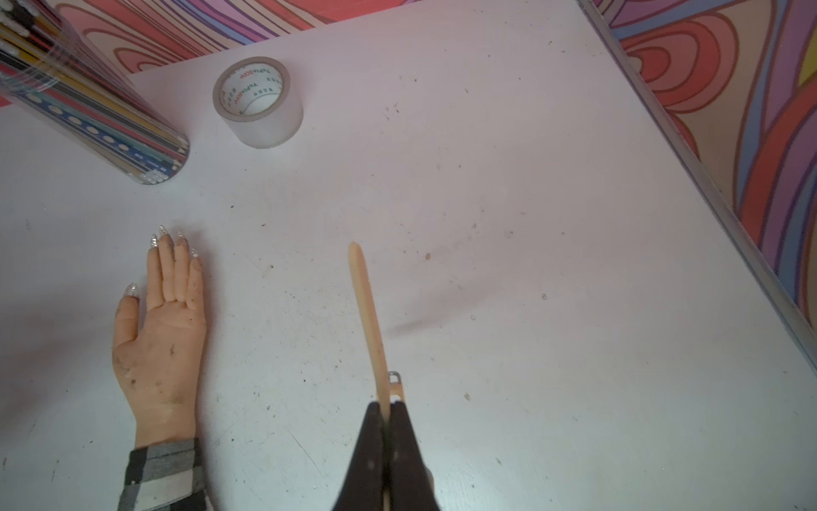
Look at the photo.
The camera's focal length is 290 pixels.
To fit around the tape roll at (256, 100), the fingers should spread 8.8 cm.
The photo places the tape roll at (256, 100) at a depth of 38.8 cm.
